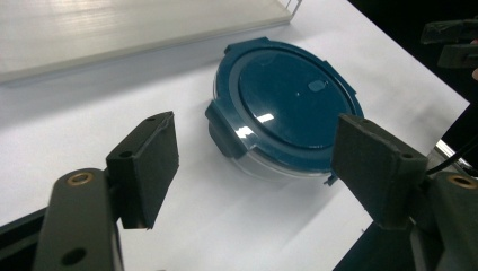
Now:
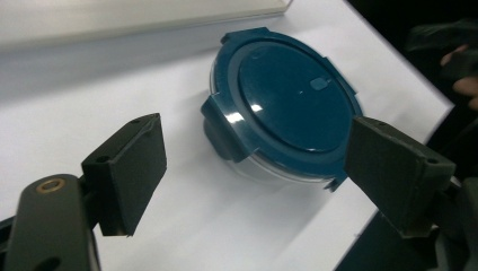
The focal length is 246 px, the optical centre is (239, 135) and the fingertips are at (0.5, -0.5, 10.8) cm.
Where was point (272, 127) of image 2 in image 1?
[269, 127]
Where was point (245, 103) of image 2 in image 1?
[244, 106]
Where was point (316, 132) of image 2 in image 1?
[312, 130]
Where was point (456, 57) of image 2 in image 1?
[448, 50]
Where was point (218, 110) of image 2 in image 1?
[219, 112]
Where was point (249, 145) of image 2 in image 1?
[247, 143]
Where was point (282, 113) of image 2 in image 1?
[279, 114]
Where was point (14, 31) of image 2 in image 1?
[52, 54]
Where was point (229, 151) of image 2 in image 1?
[230, 149]
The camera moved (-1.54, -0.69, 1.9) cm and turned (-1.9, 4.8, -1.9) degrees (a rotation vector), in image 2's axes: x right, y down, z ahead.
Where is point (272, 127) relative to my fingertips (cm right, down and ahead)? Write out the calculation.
Same point in image 1: (269, 127)
Lens distortion: small
With the camera's turn undone = (269, 127) rotated by (1.9, -4.8, 1.9) degrees = (249, 120)
Disparity in x = 249 - 272 = -23 px
Pixels from centre = 249 - 239 = 10 px
Depth = (focal length * move right - pixels from centre * move ahead) / disparity = (246 * (-1.54) - 10 * 1.9) / (-23) = (-378.84 - 19) / (-23) = -397.84 / (-23) = 17.3 cm
Right of the camera = (x - centre x) * depth / focal length = (272 - 239) * 17.3 / 246 = 2.3 cm
Down from the camera = (y - centre y) * depth / focal length = (127 - 135) * 17.3 / 246 = -0.6 cm
Offset = (right, down, depth) - fingertips = (2.3, -0.6, 17.3) - (0.5, -0.5, 10.8) = (1.8, -0.1, 6.5) cm
Would closing now pinch that exact spot? no
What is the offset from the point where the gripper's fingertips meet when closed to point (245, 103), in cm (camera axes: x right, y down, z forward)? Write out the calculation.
Same point in image 1: (244, 106)
Lens distortion: small
With the camera's turn undone = (244, 106) rotated by (1.9, -4.8, 1.9) degrees = (224, 97)
Disparity in x = 224 - 245 = -21 px
Pixels from centre = 224 - 239 = -15 px
Depth = (focal length * move right - pixels from centre * move ahead) / disparity = (246 * (-1.54) - (-15) * 1.9) / (-21) = (-378.84 - (-28.5)) / (-21) = -350.34 / (-21) = 16.7 cm
Right of the camera = (x - centre x) * depth / focal length = (245 - 239) * 16.7 / 246 = 0.4 cm
Down from the camera = (y - centre y) * depth / focal length = (103 - 135) * 16.7 / 246 = -2.2 cm
Offset = (right, down, depth) - fingertips = (0.4, -2.2, 16.7) - (0.5, -0.5, 10.8) = (-0.1, -1.7, 5.9) cm
Would closing now pinch that exact spot? no
